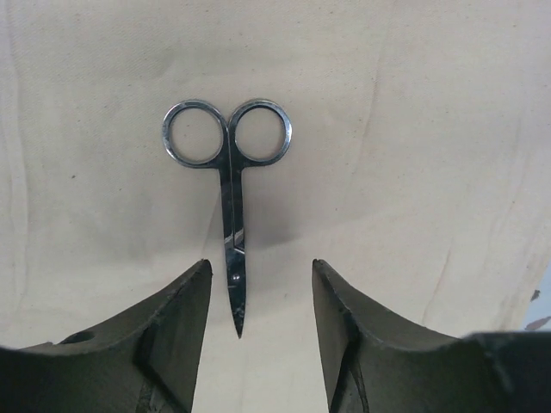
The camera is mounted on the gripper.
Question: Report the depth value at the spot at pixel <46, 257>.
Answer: about 6.1 inches

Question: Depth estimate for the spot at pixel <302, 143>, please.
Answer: about 5.8 inches

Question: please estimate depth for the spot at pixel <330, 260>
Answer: about 7.2 inches

